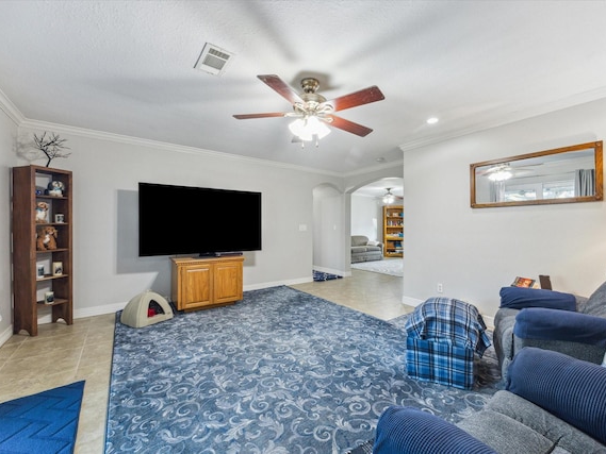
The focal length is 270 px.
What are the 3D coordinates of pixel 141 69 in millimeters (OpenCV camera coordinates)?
(-1306, -1277, 2260)

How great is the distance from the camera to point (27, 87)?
261 centimetres

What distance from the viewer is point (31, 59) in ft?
7.12

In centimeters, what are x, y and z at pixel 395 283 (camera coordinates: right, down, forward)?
(195, 118, 568)

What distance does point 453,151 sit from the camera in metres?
3.56

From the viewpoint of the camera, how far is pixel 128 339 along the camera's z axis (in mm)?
2967

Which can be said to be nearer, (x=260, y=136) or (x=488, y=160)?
(x=488, y=160)

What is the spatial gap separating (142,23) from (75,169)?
2766 mm

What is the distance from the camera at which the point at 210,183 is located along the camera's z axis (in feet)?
15.4

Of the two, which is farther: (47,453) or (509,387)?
(47,453)

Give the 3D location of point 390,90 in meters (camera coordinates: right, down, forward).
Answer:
(0.82, -1.27, 2.52)

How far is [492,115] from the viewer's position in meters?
3.01

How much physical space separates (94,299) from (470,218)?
16.5 ft

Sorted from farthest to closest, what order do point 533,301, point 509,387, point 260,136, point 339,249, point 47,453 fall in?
point 339,249
point 260,136
point 533,301
point 47,453
point 509,387

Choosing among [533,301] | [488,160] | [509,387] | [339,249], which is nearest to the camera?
[509,387]

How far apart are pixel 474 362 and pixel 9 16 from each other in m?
4.02

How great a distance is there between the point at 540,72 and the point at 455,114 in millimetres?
845

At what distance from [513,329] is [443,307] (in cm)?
52

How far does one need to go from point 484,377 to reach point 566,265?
1532 mm

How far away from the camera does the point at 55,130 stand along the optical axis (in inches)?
139

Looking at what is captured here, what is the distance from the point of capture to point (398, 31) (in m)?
1.76

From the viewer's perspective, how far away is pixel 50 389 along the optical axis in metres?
2.10
